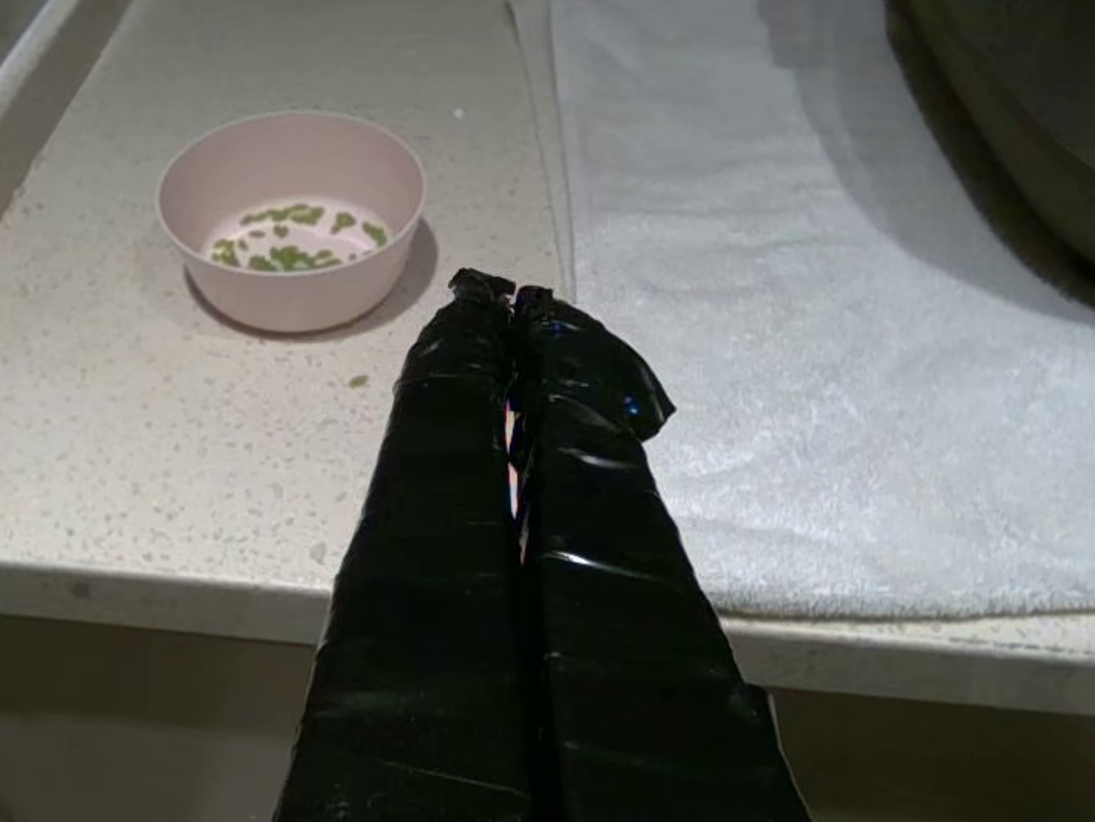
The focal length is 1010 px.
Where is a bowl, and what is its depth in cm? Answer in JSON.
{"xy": [289, 195], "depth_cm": 50.6}
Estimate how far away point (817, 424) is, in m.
0.401
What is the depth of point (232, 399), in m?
0.425
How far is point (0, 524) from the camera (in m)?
0.384
